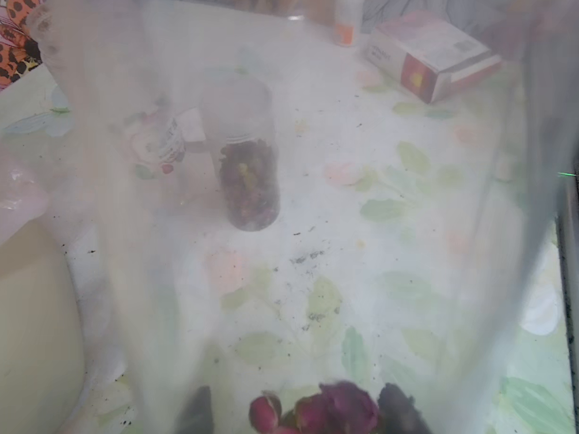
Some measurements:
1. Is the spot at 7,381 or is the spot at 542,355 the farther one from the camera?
spot at 542,355
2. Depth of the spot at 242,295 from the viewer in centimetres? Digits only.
27.9
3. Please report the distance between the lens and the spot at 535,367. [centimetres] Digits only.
23.0
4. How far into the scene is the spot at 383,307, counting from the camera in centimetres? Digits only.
26.2
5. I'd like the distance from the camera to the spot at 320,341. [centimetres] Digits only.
25.6
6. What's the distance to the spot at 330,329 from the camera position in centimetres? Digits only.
26.0
